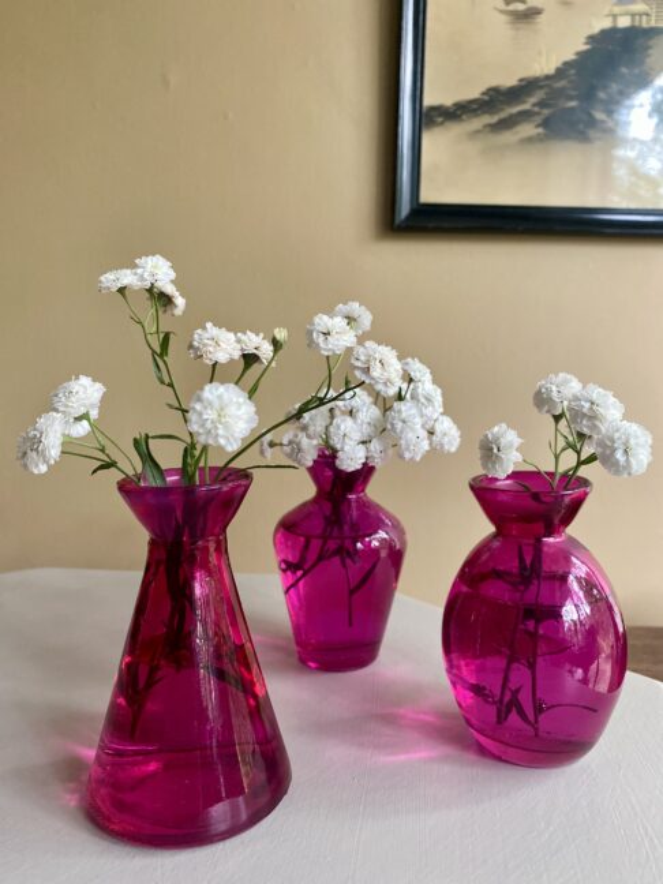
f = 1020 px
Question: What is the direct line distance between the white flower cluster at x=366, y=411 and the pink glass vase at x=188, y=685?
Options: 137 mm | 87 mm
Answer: 137 mm

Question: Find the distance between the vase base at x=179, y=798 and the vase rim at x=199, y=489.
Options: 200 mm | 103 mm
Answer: 103 mm

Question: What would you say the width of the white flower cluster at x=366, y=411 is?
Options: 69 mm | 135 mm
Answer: 69 mm

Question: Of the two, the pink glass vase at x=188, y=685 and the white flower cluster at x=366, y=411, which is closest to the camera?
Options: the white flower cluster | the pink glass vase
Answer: the pink glass vase

